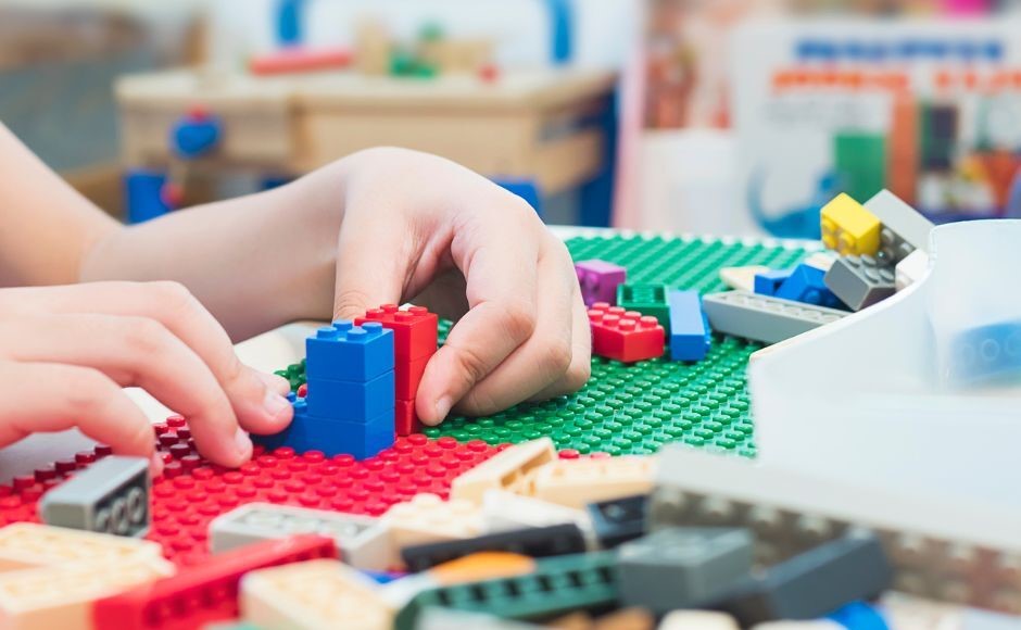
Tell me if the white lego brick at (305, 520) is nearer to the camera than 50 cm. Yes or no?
yes
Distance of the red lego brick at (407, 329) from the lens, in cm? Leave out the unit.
39
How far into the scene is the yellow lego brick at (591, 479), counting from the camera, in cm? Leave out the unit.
33
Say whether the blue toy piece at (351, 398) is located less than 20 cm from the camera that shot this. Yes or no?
no
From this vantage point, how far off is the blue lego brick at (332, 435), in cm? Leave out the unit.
38
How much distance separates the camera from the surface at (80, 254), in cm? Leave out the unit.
52
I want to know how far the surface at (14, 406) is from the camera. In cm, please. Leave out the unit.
35
